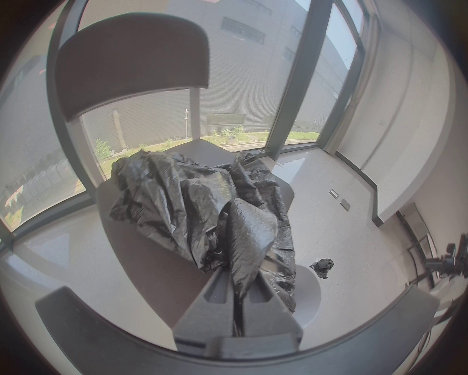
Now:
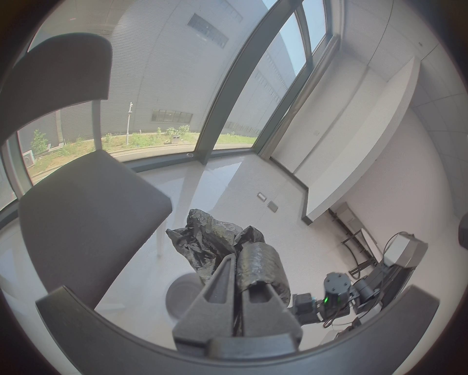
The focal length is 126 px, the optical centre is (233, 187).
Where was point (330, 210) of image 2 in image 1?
[398, 212]
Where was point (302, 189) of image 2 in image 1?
[370, 187]
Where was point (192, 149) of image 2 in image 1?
[262, 146]
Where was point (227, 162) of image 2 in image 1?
[296, 157]
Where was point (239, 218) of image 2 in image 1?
[314, 214]
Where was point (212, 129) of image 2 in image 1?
[283, 124]
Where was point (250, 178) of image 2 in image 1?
[320, 174]
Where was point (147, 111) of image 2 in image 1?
[224, 109]
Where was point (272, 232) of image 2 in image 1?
[345, 231]
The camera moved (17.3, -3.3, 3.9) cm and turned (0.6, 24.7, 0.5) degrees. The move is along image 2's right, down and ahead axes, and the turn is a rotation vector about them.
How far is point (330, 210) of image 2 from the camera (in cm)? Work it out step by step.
Match in image 1: (398, 212)
Lens distortion: too large to triangulate
Depth by eye ~ 227.7 cm
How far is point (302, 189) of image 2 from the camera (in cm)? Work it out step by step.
Match in image 1: (370, 187)
Lens distortion: too large to triangulate
Depth by eye ~ 240.1 cm
